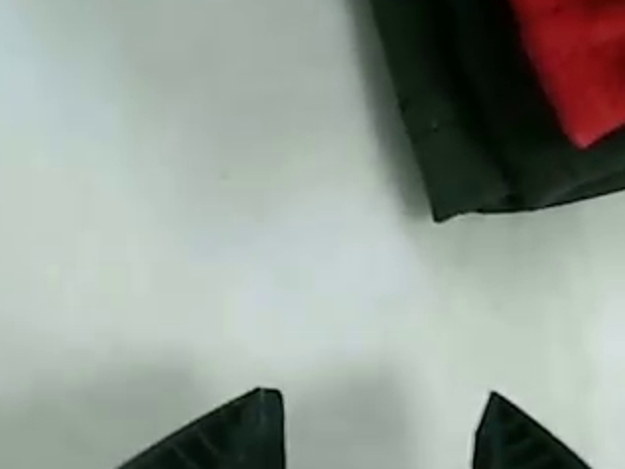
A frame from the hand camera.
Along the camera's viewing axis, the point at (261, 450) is one hundred nineteen millimetres out.
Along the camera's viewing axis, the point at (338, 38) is one hundred thirty-nine millimetres out.
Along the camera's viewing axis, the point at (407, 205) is one hundred thirty-five millimetres out.
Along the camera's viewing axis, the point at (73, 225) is one hundred thirty-four millimetres out.
